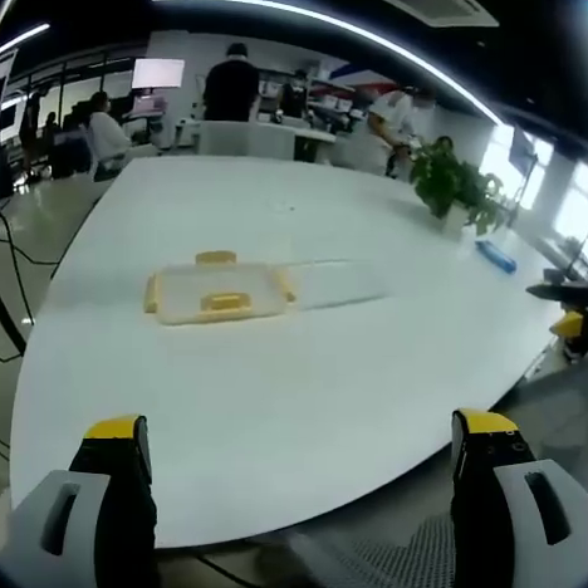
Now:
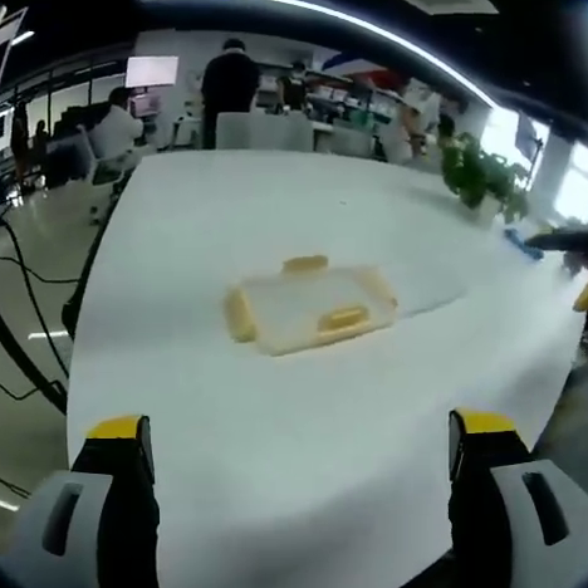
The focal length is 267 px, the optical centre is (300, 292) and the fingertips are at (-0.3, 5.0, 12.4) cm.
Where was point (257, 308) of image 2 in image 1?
[164, 288]
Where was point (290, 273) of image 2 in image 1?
[203, 264]
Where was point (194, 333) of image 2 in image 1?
[117, 303]
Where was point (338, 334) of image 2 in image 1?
[220, 315]
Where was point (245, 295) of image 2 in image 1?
[157, 279]
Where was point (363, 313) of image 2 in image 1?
[244, 299]
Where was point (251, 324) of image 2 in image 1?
[154, 300]
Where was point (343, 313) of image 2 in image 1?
[221, 297]
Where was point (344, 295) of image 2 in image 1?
[238, 285]
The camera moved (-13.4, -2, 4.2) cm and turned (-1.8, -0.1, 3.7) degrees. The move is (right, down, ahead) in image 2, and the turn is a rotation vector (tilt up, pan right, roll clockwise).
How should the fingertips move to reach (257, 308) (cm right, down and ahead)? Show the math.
Match in image 1: (164, 288)
Lens distortion: too large to triangulate
Depth by eye: about 29.0 cm
Right of the camera = (x - centre x) * depth / focal length = (257 - 300) * 29.0 / 267 = -4.7 cm
Down from the camera = (y - centre y) * depth / focal length = (308 - 292) * 29.0 / 267 = 1.7 cm
Offset = (right, down, depth) - fingertips = (-4.7, 1.7, 29.0) - (-0.3, 5.0, 12.4) = (-4.4, -3.3, 16.6) cm
Between the fingers? no
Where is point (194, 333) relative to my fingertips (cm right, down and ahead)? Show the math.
Match in image 1: (117, 303)
Lens distortion: too large to triangulate
Depth by eye: about 25.5 cm
Right of the camera: about -10.9 cm
Down from the camera: about 4.1 cm
Offset = (right, down, depth) - fingertips = (-10.9, 4.1, 25.5) - (-0.3, 5.0, 12.4) = (-10.6, -0.9, 13.1) cm
Between the fingers? no
